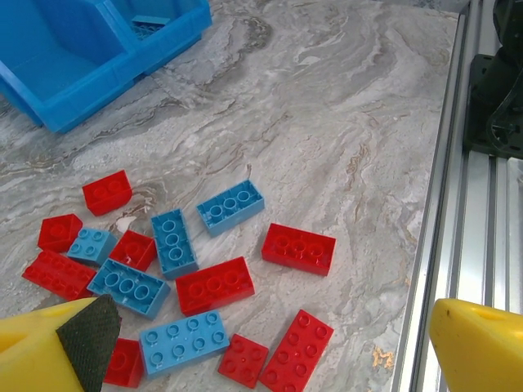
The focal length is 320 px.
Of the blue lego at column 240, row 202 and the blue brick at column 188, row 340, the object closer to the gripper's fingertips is the blue brick.
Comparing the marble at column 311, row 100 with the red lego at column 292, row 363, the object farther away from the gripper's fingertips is the marble.
